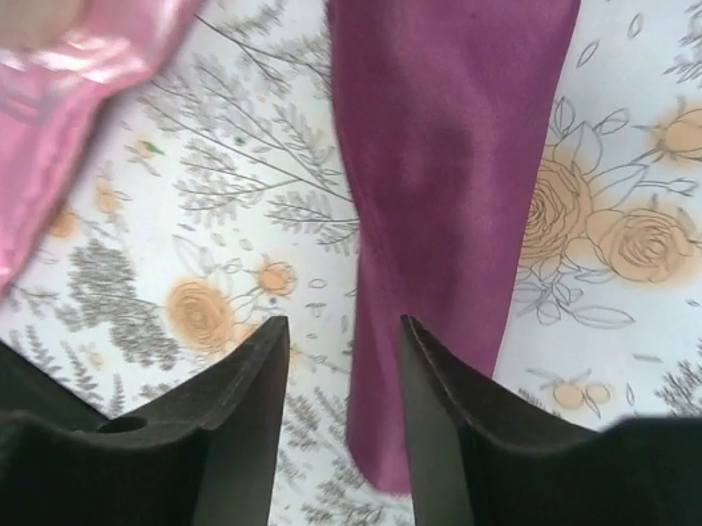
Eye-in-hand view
Input: Taking the surface at 588,3 as the reference, how far behind it is the surface at 125,348 in depth (mm)?
Output: 135
Input: So how far away from us is the surface at 419,191 in this picture (mm)?
Output: 180
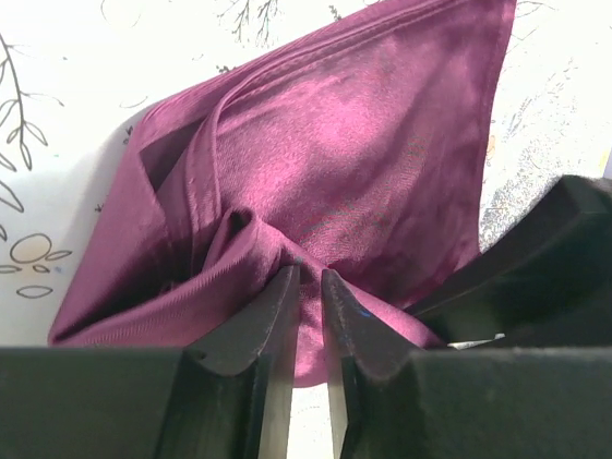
Input: Taking the surface at 351,27 as the reference, how far behind it is the surface at 364,256 in depth (mm)?
Output: 56
Input: So how far away from us is the surface at 525,420 in this picture (mm)?
Output: 30
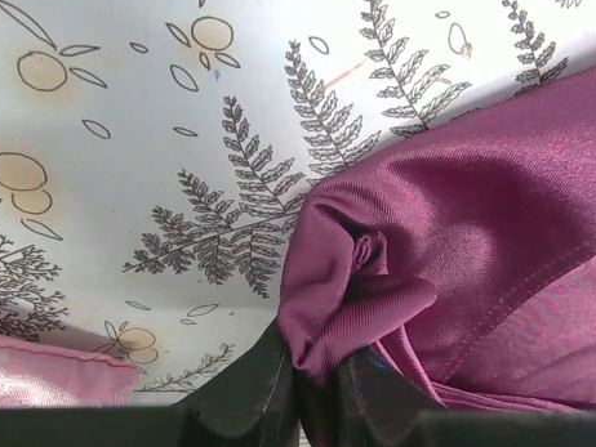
Input: So how far away from us is the surface at 293,61 in this picture (mm)?
Output: 110
